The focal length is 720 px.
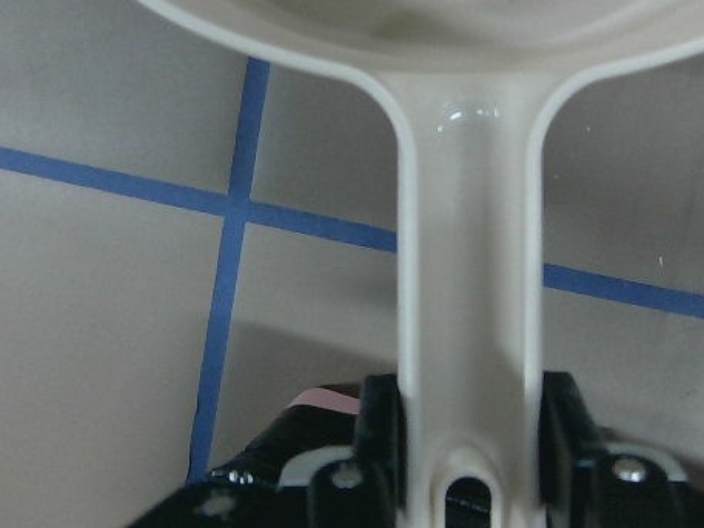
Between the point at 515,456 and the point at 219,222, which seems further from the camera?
the point at 219,222

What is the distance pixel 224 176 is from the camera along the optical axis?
1.040 ft

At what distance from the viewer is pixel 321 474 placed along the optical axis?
111 mm

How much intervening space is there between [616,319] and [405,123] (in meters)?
0.185

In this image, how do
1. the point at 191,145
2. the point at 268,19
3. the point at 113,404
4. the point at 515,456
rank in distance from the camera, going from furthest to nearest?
the point at 113,404, the point at 191,145, the point at 268,19, the point at 515,456

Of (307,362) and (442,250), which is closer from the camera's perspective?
(442,250)

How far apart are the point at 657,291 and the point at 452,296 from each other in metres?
0.175

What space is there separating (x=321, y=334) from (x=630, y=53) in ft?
0.651

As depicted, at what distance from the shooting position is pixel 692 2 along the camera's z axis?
0.192m

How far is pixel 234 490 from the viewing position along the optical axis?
0.110m

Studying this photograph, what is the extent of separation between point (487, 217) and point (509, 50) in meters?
0.071

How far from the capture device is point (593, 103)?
0.285m

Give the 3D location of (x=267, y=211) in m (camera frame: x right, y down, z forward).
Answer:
(-0.036, -0.023, 0.317)

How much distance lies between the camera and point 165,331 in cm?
33.6

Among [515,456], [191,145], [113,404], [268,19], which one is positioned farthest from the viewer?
[113,404]

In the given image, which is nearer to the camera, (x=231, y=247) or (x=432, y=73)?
(x=432, y=73)

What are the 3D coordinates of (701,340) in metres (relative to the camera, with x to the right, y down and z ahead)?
(0.149, 0.033, 0.296)

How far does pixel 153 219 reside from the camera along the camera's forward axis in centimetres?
32.6

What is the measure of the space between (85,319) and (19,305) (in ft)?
0.104

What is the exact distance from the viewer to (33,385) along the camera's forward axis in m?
0.352

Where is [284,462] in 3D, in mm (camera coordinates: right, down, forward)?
(-22, 65, 241)

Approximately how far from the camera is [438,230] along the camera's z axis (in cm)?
15.7

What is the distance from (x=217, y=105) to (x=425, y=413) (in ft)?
0.654
